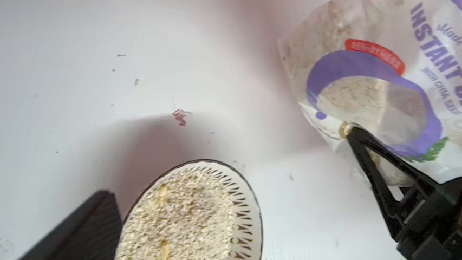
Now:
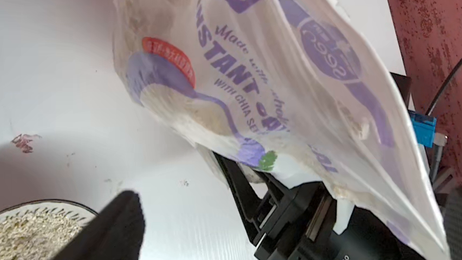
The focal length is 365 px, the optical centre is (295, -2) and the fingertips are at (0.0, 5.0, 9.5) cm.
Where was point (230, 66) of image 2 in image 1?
[440, 56]
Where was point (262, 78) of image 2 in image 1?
out of view
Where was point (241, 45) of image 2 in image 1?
[456, 38]
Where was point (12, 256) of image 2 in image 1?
[191, 201]
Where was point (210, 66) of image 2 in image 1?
[423, 56]
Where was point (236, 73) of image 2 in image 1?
[444, 62]
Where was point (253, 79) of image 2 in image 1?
[459, 66]
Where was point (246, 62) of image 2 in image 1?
[458, 52]
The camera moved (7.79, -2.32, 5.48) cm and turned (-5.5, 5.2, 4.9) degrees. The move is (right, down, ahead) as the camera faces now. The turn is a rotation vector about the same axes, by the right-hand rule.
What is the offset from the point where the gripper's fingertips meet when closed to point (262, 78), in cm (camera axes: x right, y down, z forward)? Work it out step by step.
Same point in image 1: out of view, so can't triangulate
Depth: about 13.0 cm
Right of the camera: about -1.2 cm
Down from the camera: about 2.7 cm
Offset = (right, down, depth) - fingertips = (-1.2, 2.7, 13.0) - (0.0, 5.0, 9.5) = (-1.2, -2.3, 3.5) cm
Is that point where the fingertips would close? no
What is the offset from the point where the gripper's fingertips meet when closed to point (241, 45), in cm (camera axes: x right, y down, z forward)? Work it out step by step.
Same point in image 1: (456, 38)
Lens distortion: small
Without the rotation = (456, 38) rotated by (5.5, -5.2, -4.9) degrees = (419, -10)
Parallax in x = 419 - 241 = 178 px
Pixels from centre = 419 - 295 = 124 px
Depth = (focal length * move right - pixels from centre * move ahead) / parallax = (365 * 7.79 - 124 * 5.48) / 178 = (2843.35 - 679.52) / 178 = 2163.83 / 178 = 12.2 cm
Right of the camera: about -1.8 cm
Down from the camera: about 1.4 cm
Offset = (right, down, depth) - fingertips = (-1.8, 1.4, 12.2) - (0.0, 5.0, 9.5) = (-1.8, -3.6, 2.7) cm
Is that point where the fingertips would close? no
